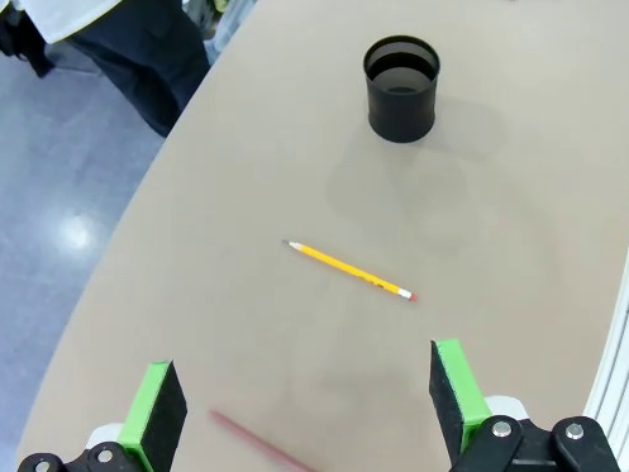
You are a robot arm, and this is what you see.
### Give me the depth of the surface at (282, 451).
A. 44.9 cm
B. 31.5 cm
A.

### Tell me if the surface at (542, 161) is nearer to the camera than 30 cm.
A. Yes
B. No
B.

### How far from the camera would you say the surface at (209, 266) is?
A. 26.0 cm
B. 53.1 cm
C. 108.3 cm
B.

